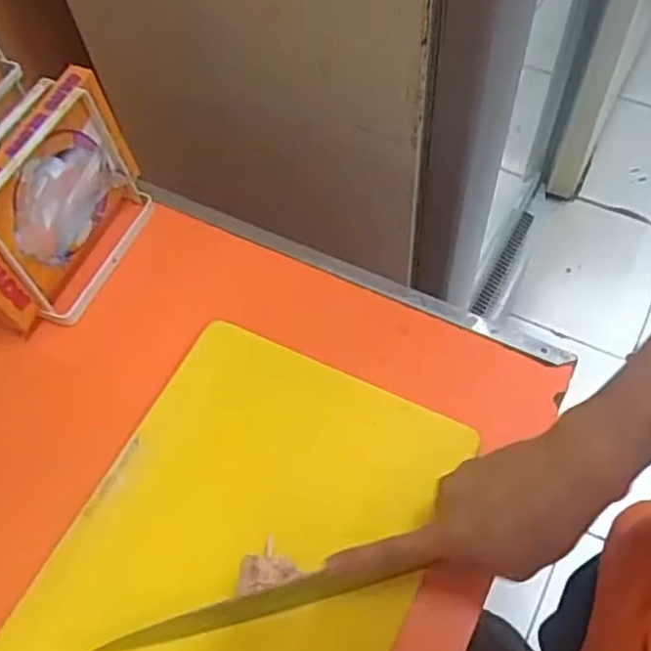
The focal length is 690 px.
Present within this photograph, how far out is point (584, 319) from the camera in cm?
154.8

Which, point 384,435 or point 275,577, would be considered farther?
point 384,435

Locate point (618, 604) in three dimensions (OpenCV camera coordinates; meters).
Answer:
(0.200, 0.191, 0.457)

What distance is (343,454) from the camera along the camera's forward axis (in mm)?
525

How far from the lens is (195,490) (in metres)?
0.521

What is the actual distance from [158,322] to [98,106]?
19.8 centimetres

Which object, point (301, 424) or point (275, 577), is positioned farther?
point (301, 424)

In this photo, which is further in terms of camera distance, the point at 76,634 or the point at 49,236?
the point at 49,236

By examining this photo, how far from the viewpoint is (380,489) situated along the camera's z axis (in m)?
0.520

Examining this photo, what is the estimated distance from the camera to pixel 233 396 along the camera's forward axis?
0.533m

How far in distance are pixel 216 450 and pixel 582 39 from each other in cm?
107.1

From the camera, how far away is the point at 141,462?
20.75 inches

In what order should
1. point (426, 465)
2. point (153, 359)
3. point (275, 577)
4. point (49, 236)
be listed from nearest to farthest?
point (275, 577), point (426, 465), point (49, 236), point (153, 359)

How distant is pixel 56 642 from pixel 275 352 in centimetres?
25.7

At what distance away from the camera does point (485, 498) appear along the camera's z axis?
1.397 feet

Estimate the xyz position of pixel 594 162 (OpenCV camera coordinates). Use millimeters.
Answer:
(687, -411, 1737)

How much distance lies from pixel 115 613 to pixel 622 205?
1618 mm

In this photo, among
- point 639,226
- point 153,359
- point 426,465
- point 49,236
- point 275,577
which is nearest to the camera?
point 275,577

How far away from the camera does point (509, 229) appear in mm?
1405

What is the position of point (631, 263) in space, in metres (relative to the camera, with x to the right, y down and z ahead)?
(0.747, -0.149, 1.651)

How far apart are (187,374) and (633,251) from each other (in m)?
1.442

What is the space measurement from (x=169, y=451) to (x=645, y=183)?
163.2 cm

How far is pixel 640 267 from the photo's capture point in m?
1.642
